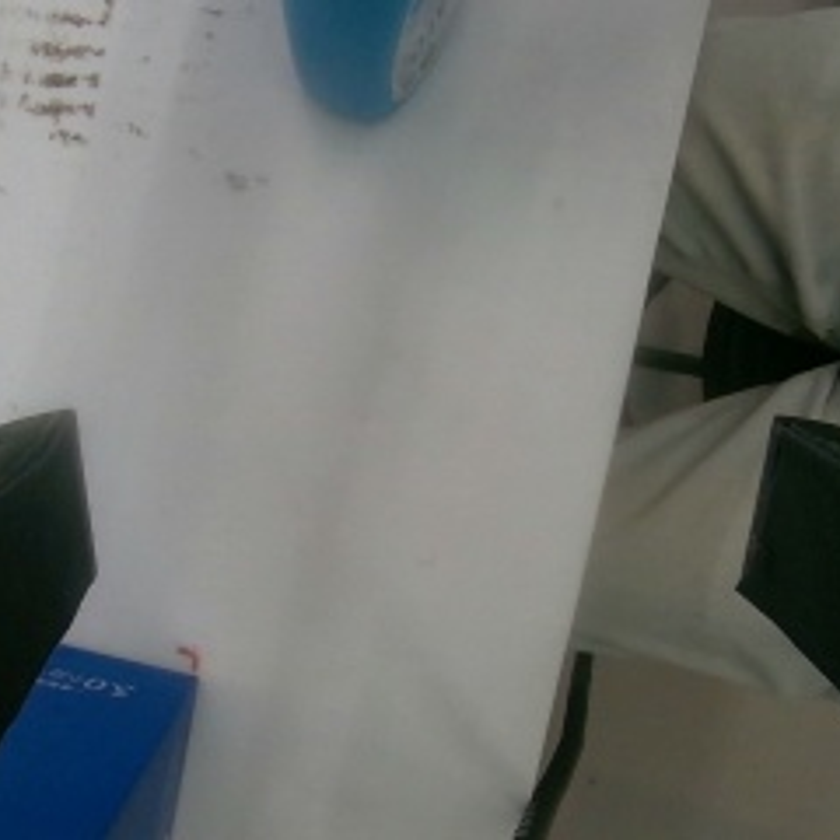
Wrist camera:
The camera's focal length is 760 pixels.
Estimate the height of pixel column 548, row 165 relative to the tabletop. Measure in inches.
0.0
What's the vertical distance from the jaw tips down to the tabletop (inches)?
7.3
